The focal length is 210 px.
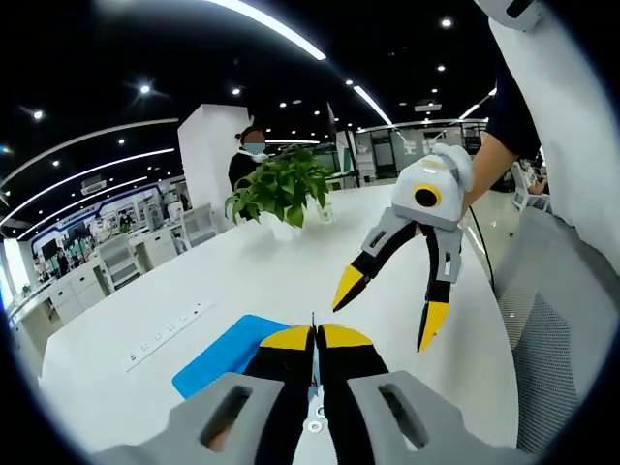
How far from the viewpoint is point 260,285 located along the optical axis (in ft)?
1.552

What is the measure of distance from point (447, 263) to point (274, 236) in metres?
0.694

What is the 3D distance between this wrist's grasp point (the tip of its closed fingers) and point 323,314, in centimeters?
23.5

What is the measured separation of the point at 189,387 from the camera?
0.169 meters

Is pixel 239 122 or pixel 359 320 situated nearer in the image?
pixel 359 320

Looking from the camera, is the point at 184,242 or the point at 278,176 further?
the point at 184,242

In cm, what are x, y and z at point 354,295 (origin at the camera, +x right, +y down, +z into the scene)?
(4.1, 6.4, 20.0)

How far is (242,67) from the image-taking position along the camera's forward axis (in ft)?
7.108

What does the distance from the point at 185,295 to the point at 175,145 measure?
5120 millimetres

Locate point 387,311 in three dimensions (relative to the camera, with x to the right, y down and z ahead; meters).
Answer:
(0.121, 0.130, 0.306)

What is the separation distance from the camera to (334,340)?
88 mm

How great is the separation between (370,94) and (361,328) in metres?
5.011

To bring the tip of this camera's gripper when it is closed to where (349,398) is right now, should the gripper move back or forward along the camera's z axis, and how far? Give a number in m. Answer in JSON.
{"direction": "back", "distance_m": 0.069}

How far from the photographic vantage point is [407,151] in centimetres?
500.0

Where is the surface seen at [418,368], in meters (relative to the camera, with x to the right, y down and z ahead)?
(0.128, 0.166, 0.185)

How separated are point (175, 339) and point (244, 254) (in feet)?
1.436

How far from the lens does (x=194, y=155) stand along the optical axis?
2.871 m

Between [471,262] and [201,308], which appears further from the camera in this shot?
[201,308]

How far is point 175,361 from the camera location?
240 millimetres

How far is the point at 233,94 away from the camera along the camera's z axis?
281.8 cm

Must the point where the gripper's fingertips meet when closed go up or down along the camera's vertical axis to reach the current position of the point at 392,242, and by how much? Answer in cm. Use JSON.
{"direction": "up", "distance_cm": 4.8}

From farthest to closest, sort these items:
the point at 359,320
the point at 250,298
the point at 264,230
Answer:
the point at 264,230 > the point at 250,298 > the point at 359,320

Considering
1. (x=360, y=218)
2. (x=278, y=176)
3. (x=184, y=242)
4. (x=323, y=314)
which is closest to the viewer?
(x=323, y=314)

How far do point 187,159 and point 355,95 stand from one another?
3808 mm

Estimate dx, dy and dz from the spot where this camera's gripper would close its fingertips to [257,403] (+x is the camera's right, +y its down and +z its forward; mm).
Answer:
(-20, -9, -74)

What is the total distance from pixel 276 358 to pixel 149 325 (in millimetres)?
499

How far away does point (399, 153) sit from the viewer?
5.096 meters
